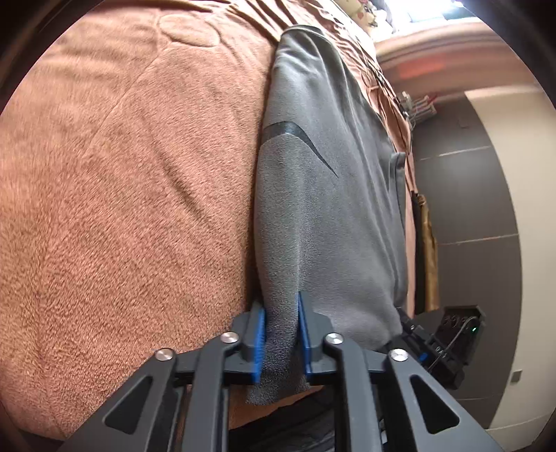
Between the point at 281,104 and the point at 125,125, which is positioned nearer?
the point at 125,125

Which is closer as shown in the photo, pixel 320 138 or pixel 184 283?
pixel 184 283

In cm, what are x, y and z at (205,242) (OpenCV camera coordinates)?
(-3.3, 0.0, 9.2)

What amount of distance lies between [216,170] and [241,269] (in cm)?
5.1

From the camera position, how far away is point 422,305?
17.75 inches

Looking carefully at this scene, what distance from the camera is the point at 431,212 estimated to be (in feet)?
4.209

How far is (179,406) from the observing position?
4.9 cm

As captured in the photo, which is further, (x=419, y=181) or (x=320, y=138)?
(x=419, y=181)

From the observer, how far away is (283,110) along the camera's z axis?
121mm

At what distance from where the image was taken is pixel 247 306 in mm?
103

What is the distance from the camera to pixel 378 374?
6.1cm

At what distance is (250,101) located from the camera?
0.120 m

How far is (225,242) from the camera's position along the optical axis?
99mm

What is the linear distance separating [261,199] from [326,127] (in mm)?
95

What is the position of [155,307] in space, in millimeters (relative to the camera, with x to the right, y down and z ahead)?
(-49, 26, 71)

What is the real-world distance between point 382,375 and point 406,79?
1.908m

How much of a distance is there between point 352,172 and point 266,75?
110 mm
